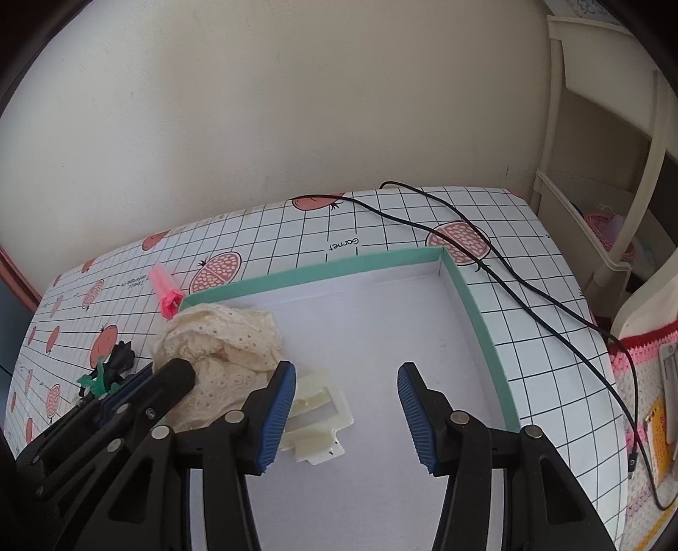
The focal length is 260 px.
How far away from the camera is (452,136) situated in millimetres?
300

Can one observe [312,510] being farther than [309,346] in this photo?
No

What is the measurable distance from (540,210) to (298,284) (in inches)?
15.82

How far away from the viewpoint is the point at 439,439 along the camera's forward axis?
0.07m

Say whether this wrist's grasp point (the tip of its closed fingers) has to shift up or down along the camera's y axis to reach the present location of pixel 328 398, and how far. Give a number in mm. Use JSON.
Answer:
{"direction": "down", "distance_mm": 21}

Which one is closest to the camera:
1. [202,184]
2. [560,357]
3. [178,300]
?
[560,357]

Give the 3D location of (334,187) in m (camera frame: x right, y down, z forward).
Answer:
(-0.014, -0.175, 0.383)

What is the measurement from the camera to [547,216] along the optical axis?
0.30 metres

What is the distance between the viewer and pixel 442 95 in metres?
0.25

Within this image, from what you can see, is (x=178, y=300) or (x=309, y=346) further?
(x=178, y=300)

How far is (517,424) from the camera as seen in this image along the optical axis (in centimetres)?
10.6

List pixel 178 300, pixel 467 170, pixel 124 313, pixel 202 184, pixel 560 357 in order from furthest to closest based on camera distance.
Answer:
1. pixel 202 184
2. pixel 467 170
3. pixel 124 313
4. pixel 178 300
5. pixel 560 357

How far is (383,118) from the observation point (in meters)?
0.29

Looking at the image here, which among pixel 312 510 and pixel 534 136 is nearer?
pixel 312 510

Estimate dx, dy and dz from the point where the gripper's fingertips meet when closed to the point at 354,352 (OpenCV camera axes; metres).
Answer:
(0.007, 0.001, 0.051)

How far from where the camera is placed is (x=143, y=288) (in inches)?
11.04

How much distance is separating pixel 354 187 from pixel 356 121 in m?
0.11

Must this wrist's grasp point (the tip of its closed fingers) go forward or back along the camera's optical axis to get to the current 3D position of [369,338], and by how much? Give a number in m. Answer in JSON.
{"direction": "forward", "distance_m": 0.057}

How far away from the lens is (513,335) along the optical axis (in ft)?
0.55

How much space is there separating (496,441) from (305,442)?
0.10 metres

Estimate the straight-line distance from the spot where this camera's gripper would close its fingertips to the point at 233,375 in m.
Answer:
0.07

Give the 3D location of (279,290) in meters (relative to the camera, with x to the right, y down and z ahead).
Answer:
(-0.052, -0.007, 0.210)

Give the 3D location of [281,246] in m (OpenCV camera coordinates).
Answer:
(-0.066, -0.056, 0.269)

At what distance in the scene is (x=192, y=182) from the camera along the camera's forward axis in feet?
1.22

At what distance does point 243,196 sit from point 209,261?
176 mm

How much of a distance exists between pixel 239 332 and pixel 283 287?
0.07m

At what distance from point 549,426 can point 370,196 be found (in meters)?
0.30
